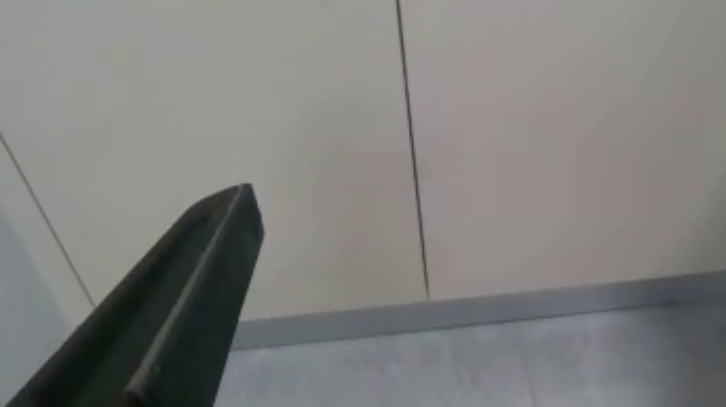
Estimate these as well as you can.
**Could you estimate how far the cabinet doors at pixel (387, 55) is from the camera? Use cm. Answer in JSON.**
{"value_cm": 64.5}

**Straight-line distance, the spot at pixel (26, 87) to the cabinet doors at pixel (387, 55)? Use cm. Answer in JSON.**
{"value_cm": 32.5}

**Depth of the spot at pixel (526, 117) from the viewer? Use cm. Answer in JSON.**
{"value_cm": 68.8}

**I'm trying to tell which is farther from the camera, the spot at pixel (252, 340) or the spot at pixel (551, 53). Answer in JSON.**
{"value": "spot at pixel (252, 340)"}

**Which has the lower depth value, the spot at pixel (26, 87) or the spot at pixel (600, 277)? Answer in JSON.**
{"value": "spot at pixel (26, 87)"}

